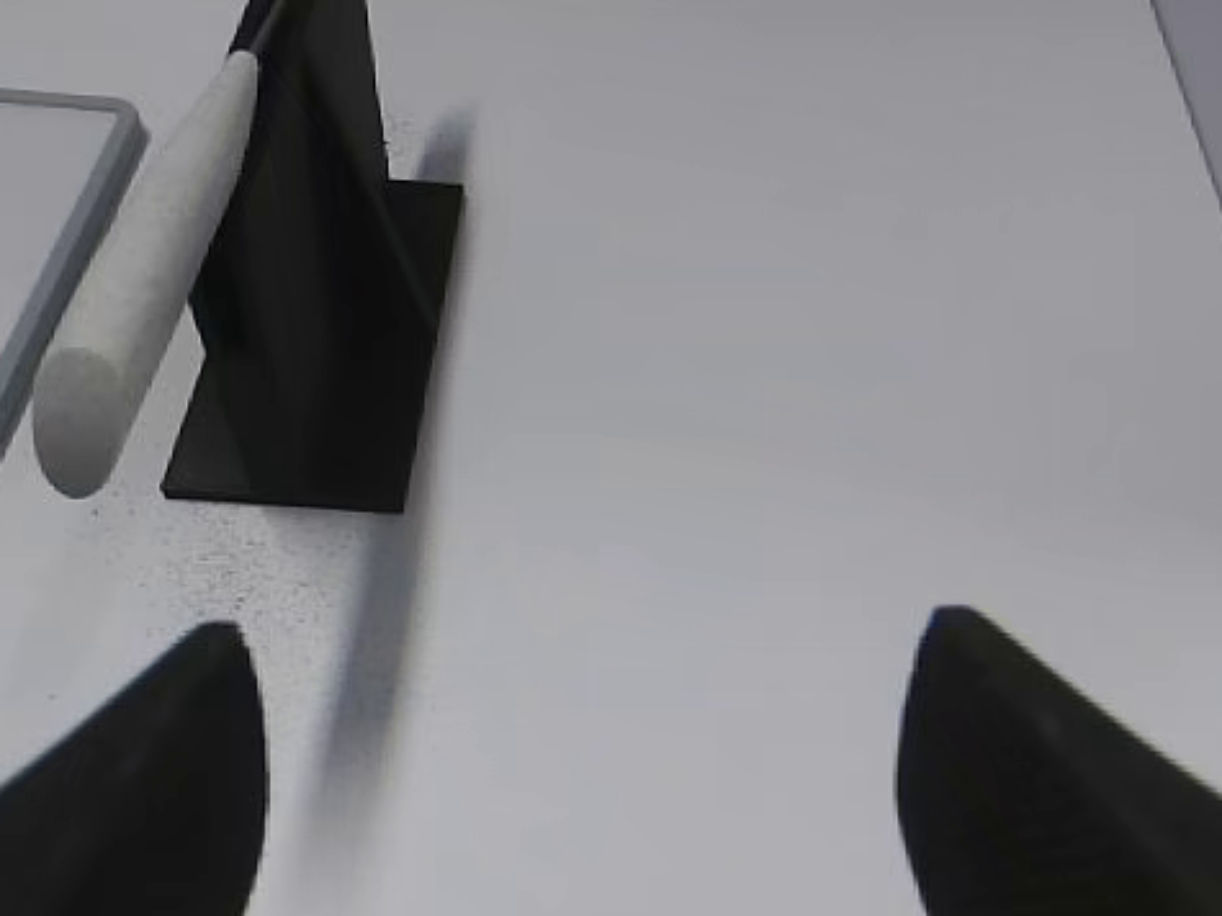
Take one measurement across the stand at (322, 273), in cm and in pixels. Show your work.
Physical span: about 16.7 cm
Opposite edges: (283, 504), (367, 11)
Span in the image = sqrt((367 - 283)^2 + (504 - 11)^2) = 500 px
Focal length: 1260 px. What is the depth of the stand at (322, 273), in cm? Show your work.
Distance = focal length * physical span / span in the image = 1260 * 16.7 / 500 = 42.1 cm
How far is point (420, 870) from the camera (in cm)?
33.6
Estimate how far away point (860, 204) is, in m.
0.495
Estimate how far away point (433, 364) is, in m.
0.440
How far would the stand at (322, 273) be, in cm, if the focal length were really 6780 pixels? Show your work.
Distance = focal length * physical span / span in the image = 6780 * 16.7 / 500 = 226.5 cm
